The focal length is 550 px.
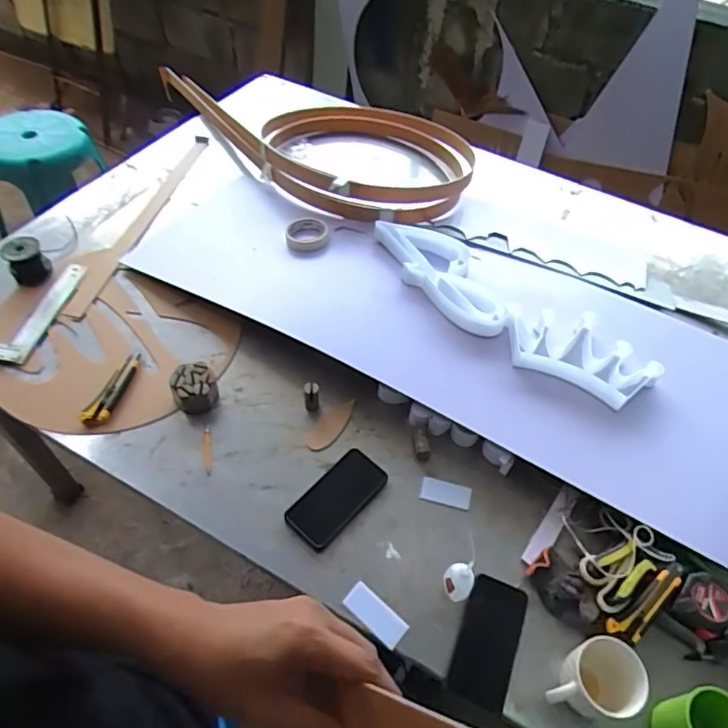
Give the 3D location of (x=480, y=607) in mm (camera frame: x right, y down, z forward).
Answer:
(165, 345, 779)

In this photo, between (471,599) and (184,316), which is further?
(184,316)

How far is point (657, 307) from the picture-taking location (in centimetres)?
112.3

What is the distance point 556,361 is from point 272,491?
1.747 ft

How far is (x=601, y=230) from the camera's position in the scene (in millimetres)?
1334

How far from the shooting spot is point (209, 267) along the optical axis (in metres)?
1.092

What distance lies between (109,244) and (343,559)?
84.9 cm

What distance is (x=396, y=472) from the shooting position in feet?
2.937

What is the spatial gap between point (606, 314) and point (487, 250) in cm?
28.7

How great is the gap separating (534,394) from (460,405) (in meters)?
0.131

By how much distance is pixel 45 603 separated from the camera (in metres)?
0.375

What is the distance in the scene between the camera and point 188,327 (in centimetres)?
104.2

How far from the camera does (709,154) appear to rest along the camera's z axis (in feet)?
5.917

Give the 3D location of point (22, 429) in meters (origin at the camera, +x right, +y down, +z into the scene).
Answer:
(-0.863, 0.166, 1.410)

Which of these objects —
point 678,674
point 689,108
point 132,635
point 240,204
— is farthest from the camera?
point 689,108

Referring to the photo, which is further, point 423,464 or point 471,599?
point 423,464

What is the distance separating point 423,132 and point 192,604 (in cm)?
133.8

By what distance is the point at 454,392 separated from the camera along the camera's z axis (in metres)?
1.000

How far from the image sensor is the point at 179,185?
126.5 cm

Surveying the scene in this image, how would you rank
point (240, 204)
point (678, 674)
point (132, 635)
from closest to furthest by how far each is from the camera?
point (132, 635), point (678, 674), point (240, 204)

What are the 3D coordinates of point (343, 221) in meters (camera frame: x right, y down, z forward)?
(-0.045, -0.312, 1.194)

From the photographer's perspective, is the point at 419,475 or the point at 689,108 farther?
the point at 689,108

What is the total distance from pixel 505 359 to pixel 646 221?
682 millimetres
